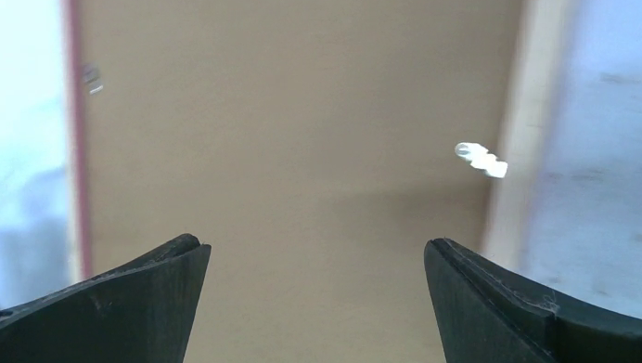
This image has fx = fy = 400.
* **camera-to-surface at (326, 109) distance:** 9.4 inches
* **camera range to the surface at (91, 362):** 3.0 inches
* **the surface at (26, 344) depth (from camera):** 2.3 inches
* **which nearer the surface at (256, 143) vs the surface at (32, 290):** the surface at (256, 143)
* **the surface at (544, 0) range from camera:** 7.2 inches
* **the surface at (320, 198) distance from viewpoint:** 9.9 inches
